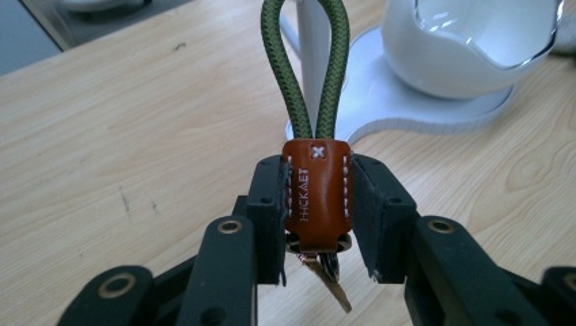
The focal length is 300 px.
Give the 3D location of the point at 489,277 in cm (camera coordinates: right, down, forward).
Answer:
(3.8, 2.2, 5.6)

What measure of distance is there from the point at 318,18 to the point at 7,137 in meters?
0.349

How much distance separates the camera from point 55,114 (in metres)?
0.327

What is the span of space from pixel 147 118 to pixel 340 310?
10.31 inches

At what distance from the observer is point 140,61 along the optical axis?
0.370 metres

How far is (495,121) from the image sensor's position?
0.273m

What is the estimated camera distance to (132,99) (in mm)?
331

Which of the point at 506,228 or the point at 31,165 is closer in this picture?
the point at 506,228

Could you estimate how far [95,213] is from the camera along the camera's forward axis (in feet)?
0.824

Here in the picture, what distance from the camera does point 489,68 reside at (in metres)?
0.213

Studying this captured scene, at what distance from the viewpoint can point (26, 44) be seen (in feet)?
3.733

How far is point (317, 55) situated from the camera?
197 millimetres

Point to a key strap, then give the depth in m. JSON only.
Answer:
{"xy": [315, 194], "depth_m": 0.098}

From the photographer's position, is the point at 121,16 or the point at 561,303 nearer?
the point at 561,303

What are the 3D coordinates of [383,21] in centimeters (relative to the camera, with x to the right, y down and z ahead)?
(8.6, -12.8, 26.4)

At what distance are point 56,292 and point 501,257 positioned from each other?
323 millimetres

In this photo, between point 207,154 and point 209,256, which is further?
point 207,154

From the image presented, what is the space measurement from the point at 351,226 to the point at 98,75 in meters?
0.388
